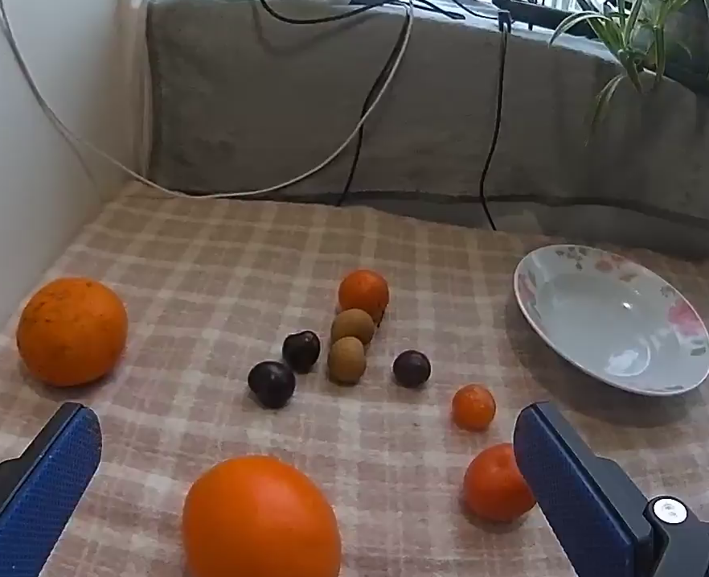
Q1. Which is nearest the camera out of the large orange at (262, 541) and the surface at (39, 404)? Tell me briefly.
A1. Looks like the large orange at (262, 541).

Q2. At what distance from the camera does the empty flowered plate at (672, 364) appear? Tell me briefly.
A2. Approximately 0.323 m.

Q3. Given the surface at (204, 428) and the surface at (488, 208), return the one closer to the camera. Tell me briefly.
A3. the surface at (204, 428)

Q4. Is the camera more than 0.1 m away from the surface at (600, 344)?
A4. Yep

